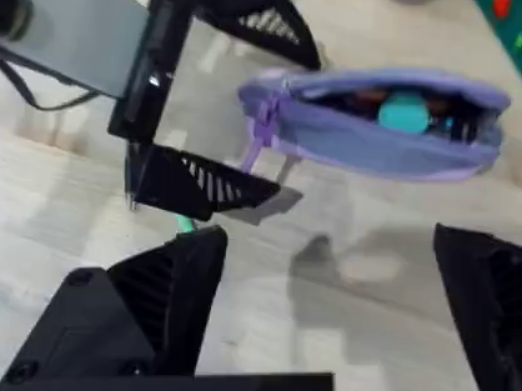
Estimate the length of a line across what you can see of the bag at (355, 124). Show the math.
Real size ~ 19.8 cm
Edges: (250, 124), (496, 124)
Apparent size = 496 - 250 = 246 px
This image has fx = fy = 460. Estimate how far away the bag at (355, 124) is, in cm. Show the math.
Distance = focal length * real size / apparent size = 460 * 19.8 / 246 = 37.0 cm
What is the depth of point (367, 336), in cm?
40.7
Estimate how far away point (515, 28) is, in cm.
41.8
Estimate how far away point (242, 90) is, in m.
0.367
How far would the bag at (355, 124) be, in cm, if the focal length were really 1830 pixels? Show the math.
Distance = focal length * real size / apparent size = 1830 * 19.8 / 246 = 147.3 cm
